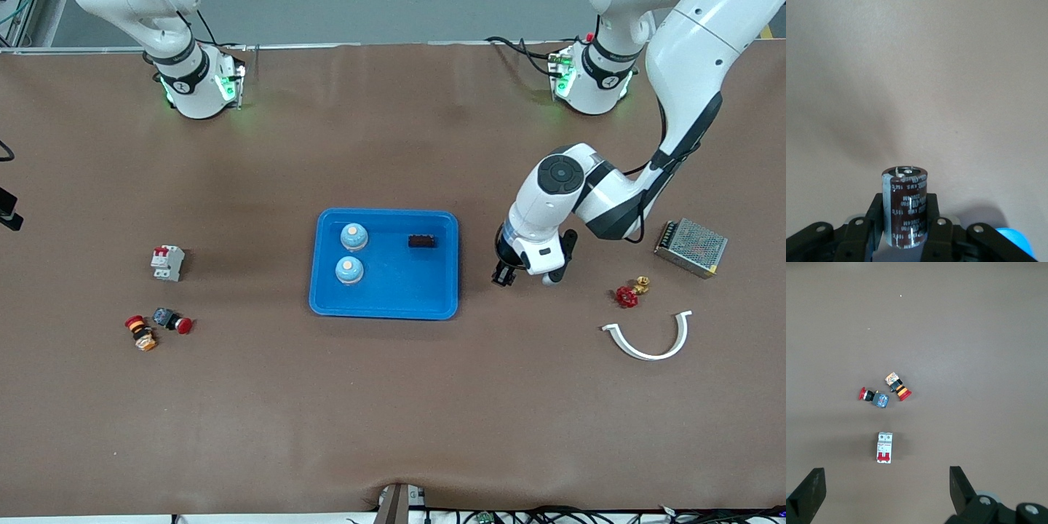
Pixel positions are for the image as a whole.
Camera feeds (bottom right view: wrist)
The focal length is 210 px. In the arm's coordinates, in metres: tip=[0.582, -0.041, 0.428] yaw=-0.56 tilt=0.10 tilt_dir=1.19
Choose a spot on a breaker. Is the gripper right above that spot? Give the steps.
Breaker: pixel (884, 447)
Going straight down, the gripper lands at: (898, 412)
Offset right in the picture ~ -0.035 m
Offset up in the picture ~ -0.083 m
Picture right, in the arm's axes = (cos(yaw), sin(yaw)) = (cos(-0.56), sin(-0.56)) = (0.847, -0.531)
Picture up, in the arm's axes = (-sin(yaw), cos(yaw)) = (0.531, 0.847)
Move = offset right * picture right + offset up * picture up = -0.035 * (0.847, -0.531) + (-0.083) * (0.531, 0.847) = (-0.074, -0.052) m
New position = tip + move = (0.582, -0.041) + (-0.074, -0.052) = (0.508, -0.093) m
Length of the move = sqrt((-0.074)**2 + (-0.052)**2) = 0.090 m
Lined up (within 0.02 m)? 0.090 >= 0.02, so no
